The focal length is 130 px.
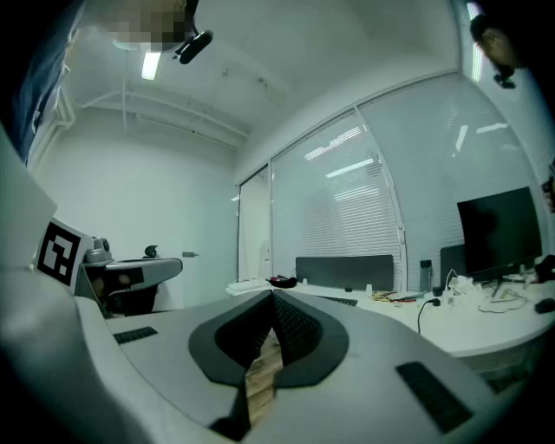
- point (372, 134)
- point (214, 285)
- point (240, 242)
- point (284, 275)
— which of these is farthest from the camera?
point (240, 242)

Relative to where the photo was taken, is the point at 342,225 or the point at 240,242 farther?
the point at 240,242

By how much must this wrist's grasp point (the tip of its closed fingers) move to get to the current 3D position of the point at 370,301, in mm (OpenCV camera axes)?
(525, 371, 466)

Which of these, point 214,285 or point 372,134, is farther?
point 214,285

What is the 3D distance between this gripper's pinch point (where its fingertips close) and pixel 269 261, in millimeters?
1434

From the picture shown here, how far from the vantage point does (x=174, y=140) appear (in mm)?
1667

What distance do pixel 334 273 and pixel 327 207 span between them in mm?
543

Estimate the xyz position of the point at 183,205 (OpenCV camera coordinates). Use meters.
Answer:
(-1.375, -0.274, 1.690)

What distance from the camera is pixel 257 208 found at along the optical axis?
195.9 centimetres

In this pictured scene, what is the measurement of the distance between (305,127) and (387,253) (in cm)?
155.1

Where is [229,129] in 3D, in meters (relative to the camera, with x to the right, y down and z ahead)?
(-0.927, -1.858, 2.161)

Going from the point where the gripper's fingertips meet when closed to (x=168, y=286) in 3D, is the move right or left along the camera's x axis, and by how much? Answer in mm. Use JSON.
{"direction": "left", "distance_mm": 1435}

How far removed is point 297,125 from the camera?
1445 millimetres

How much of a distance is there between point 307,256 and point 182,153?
95.52 inches

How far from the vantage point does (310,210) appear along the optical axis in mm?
1206

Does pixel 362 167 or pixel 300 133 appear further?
pixel 300 133

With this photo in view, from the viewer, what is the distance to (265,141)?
76.36 inches

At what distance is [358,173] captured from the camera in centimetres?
90.8

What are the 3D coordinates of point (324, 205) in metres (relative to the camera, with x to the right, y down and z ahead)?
(0.419, -0.162, 1.104)

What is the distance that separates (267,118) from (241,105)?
52.2 centimetres

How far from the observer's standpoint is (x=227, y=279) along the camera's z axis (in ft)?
6.338

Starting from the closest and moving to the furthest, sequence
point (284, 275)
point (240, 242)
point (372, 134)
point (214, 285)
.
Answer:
point (372, 134)
point (284, 275)
point (214, 285)
point (240, 242)

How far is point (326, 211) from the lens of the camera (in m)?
1.085

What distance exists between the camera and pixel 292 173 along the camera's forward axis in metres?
1.462

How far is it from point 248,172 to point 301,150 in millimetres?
1082

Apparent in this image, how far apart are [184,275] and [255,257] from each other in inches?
41.38

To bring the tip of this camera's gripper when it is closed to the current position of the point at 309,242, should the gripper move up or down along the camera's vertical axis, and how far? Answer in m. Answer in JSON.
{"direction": "down", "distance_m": 0.109}
